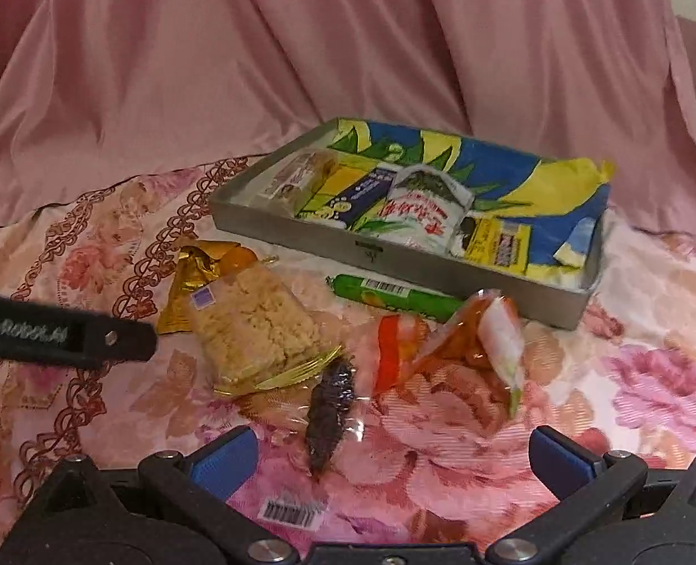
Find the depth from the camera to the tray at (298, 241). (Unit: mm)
358 mm
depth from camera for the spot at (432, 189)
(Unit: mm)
387 mm
